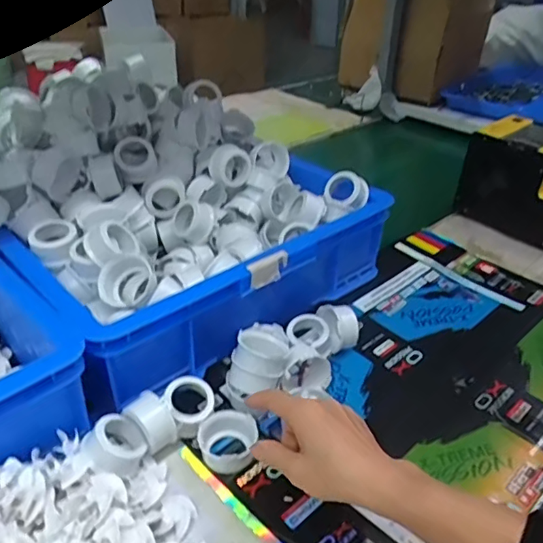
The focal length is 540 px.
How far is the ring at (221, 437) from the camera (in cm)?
49.6
